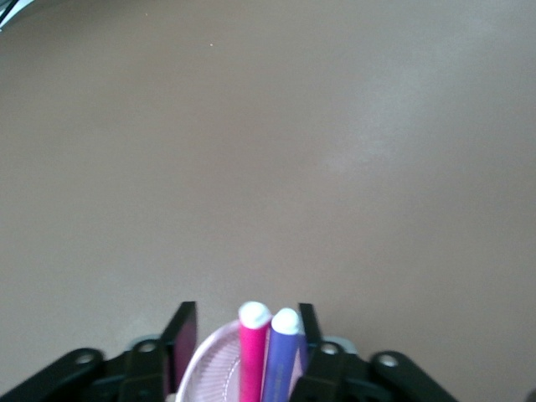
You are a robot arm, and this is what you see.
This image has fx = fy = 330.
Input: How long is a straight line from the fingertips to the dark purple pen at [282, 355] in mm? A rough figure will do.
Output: 24
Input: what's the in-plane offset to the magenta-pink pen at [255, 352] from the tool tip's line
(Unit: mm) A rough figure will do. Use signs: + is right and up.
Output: 3, -12
